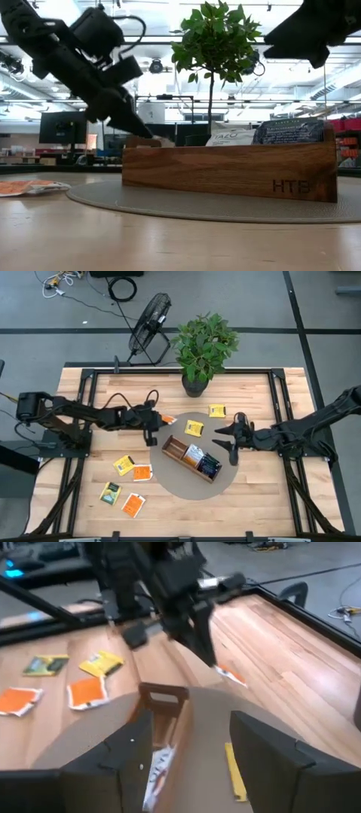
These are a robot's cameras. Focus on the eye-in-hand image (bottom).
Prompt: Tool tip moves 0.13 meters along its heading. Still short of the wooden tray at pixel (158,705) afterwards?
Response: yep

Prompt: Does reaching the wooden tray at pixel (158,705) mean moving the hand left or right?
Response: left

